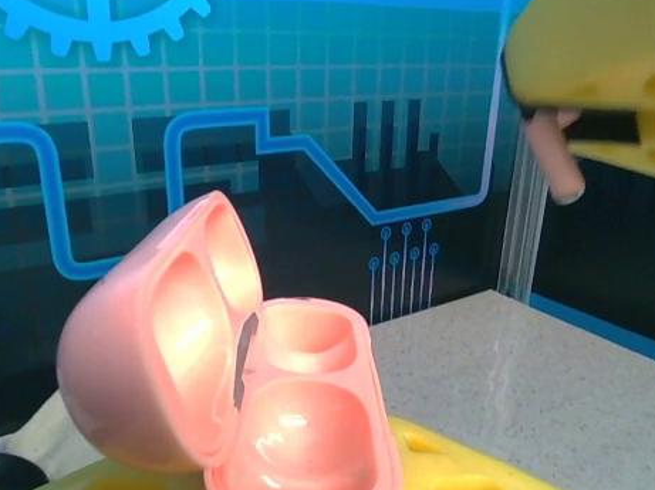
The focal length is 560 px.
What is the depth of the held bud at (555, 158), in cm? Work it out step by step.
True span ~ 1.8 cm
Opposite edges: (551, 110), (559, 204)
Span in the image = sqrt((559 - 551)**2 + (204 - 110)**2) = 94 px
Distance from the camera = focal length * true span / span in the image = 560 * 1.8 / 94 = 10.7 cm
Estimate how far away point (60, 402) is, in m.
0.51
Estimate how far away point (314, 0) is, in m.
0.58
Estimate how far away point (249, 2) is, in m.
0.55
